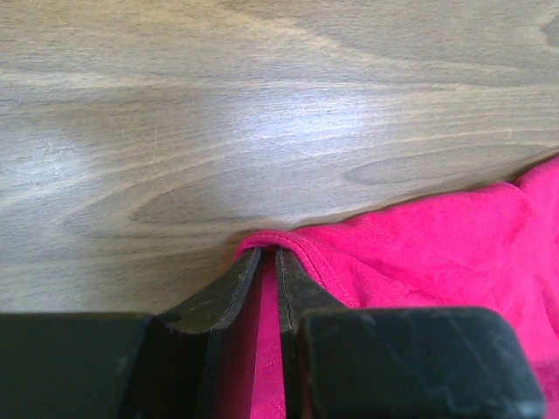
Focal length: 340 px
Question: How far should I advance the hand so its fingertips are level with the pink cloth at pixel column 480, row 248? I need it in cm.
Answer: 2.1

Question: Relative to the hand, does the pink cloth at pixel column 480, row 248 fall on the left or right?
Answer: right

